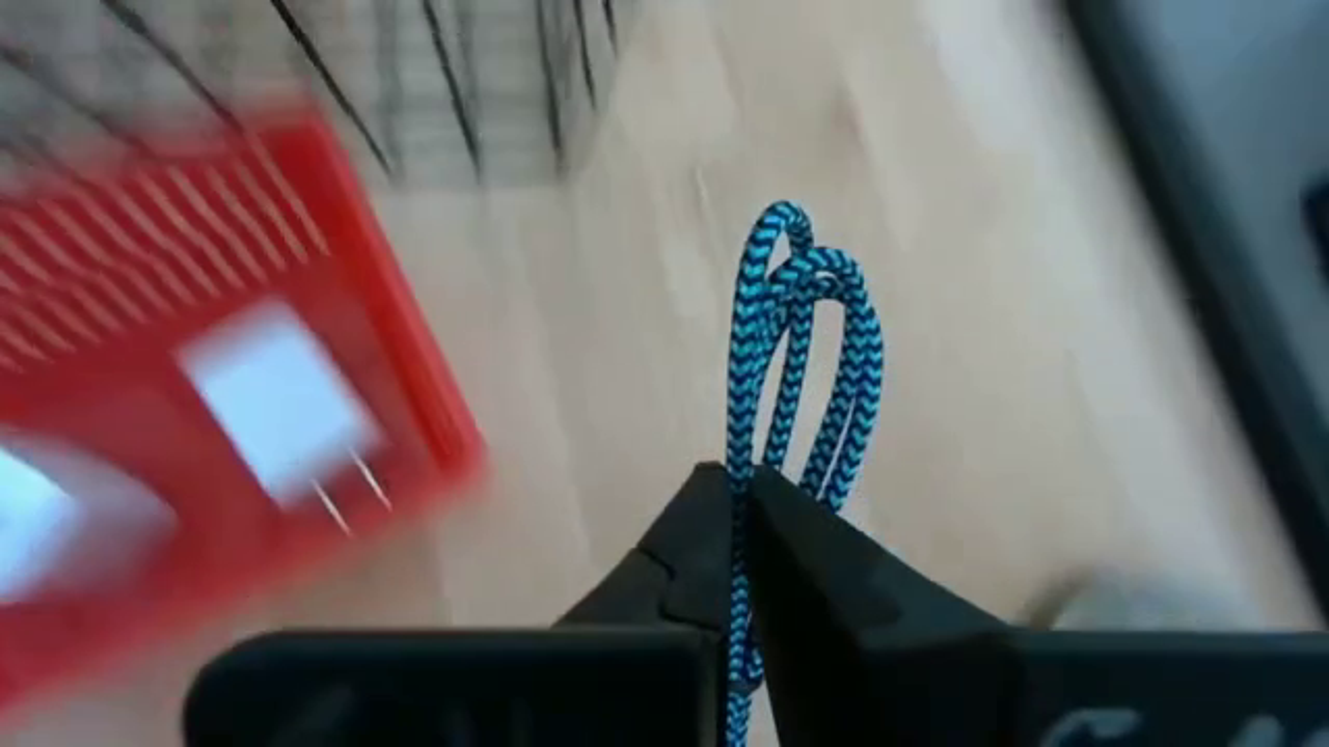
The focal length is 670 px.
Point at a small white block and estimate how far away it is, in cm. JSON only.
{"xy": [270, 382], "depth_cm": 19.2}
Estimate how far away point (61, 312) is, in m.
0.187
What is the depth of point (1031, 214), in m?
0.254
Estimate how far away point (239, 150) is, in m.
0.181
